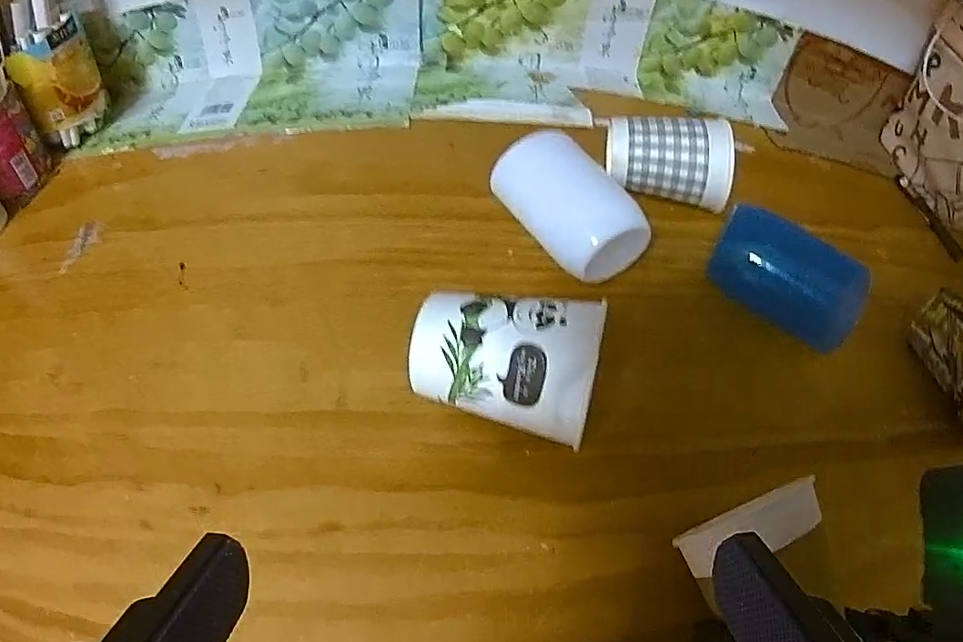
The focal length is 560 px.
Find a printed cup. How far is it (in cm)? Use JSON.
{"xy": [517, 362], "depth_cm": 24.1}
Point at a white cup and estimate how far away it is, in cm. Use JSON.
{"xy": [588, 222], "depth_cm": 30.1}
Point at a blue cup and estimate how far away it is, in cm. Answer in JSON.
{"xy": [770, 263], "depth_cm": 29.7}
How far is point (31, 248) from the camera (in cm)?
34.5
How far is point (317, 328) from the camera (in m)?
0.314
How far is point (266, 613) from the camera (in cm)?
23.4
